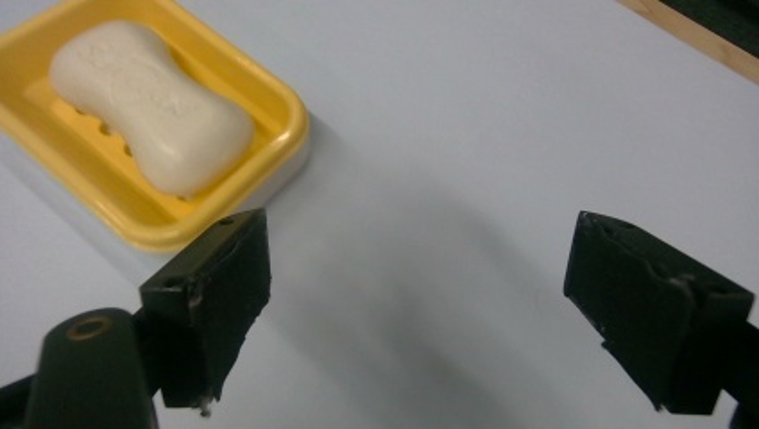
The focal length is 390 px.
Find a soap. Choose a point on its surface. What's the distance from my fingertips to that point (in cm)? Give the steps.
Where the fingertips would meet: pixel (409, 244), depth ≈ 11.2 cm
Soap: pixel (147, 102), depth ≈ 15.8 cm
Forward = object depth − fingertip depth = 15.8 − 11.2 = 4.6 cm
Right of the fingertips ≈ -10.3 cm
Down from the fingertips ≈ -5.4 cm
Straight-line distance = √(forward² + right² + down²) = √(4.6² + (-10.3)² + (-5.4)²) = 12.5 cm
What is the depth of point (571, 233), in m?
0.21
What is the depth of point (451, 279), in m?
0.19
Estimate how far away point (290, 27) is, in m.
0.24
